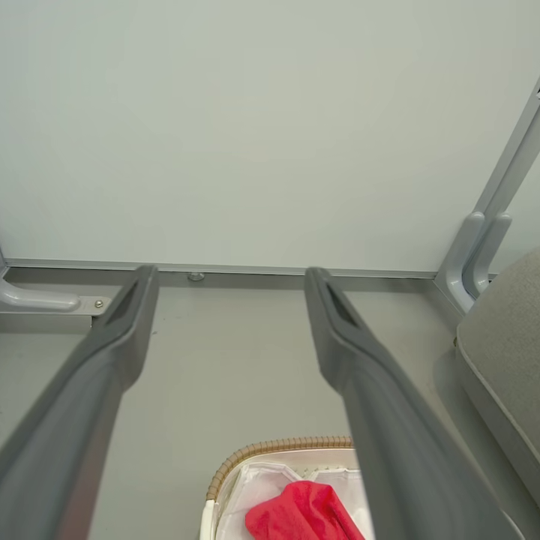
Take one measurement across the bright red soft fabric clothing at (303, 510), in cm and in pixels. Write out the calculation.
Actual size ≈ 10.0 cm
Edges: (250, 510), (346, 510)
Apparent size = 346 - 250 = 96 px
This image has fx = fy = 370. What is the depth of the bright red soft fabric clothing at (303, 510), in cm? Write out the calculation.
Depth = focal length × actual size / apparent size = 370 × 10.0 / 96 = 38.5 cm
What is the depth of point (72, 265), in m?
0.744
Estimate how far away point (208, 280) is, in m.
0.855
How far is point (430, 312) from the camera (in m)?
0.827
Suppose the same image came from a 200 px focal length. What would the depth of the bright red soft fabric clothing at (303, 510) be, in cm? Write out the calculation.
Depth = focal length × actual size / apparent size = 200 × 10.0 / 96 = 20.8 cm
